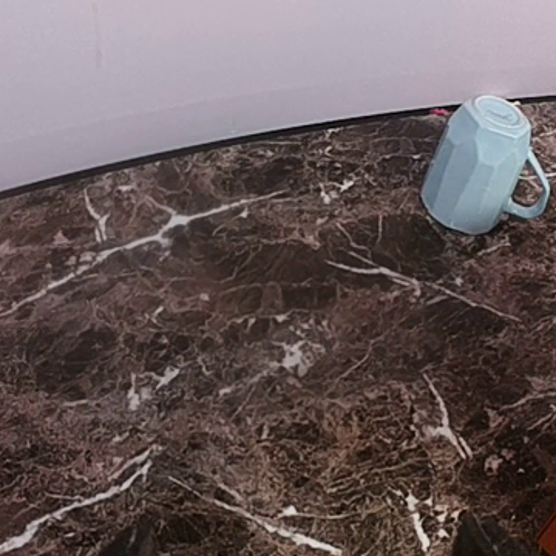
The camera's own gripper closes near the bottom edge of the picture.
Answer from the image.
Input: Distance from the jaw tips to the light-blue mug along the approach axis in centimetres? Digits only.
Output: 35.2
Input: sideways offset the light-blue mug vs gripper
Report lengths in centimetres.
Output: right: 14.8
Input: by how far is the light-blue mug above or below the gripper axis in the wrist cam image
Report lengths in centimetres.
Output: up: 0.9
